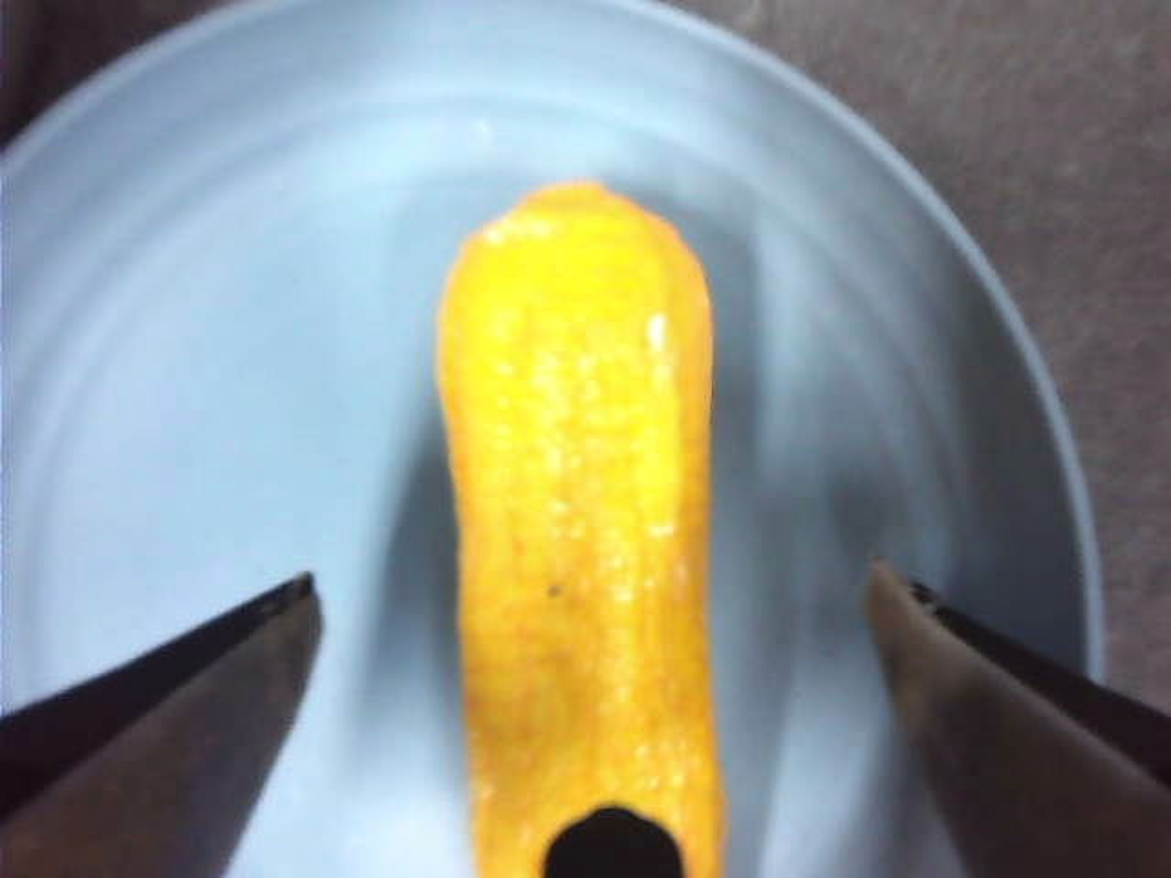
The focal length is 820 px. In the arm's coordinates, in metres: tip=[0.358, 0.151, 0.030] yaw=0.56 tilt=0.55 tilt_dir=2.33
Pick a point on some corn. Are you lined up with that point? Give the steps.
Corn: at (577, 496)
Going straight down, the gripper lands at: (599, 595)
Error right in the picture ≈ 0.000 m
Error up in the picture ≈ 0.013 m
Picture right, in the arm's axes = (cos(yaw), sin(yaw)) = (cos(0.56), sin(0.56)) = (0.847, 0.531)
Picture up, in the arm's axes = (-sin(yaw), cos(yaw)) = (-0.531, 0.847)
Move = error right × picture right + error up × picture up = 0.000 × (0.847, 0.531) + 0.013 × (-0.531, 0.847) = (-0.007, 0.011) m
New position = tip + move = (0.358, 0.151) + (-0.007, 0.011) = (0.351, 0.162) m
Distance to move = √((-0.007)² + 0.011²) = 0.013 m
Lined up (within 0.02 m)? 0.013 < 0.02, so yes
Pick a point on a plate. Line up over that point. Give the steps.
Plate: at (222, 330)
Going straight down, the gripper lands at: (599, 595)
Error right in the picture ≈ -0.072 m
Error up in the picture ≈ 0.047 m
Picture right, in the arm's axes = (cos(yaw), sin(yaw)) = (cos(0.56), sin(0.56)) = (0.847, 0.531)
Picture up, in the arm's axes = (-sin(yaw), cos(yaw)) = (-0.531, 0.847)
Move = error right × picture right + error up × picture up = -0.072 × (0.847, 0.531) + 0.047 × (-0.531, 0.847) = (-0.086, 0.002) m
New position = tip + move = (0.358, 0.151) + (-0.086, 0.002) = (0.272, 0.153) m
Distance to move = √((-0.086)² + 0.002²) = 0.086 m
Lined up to begin with (within 0.02 m)? 0.086 ≥ 0.02, so no
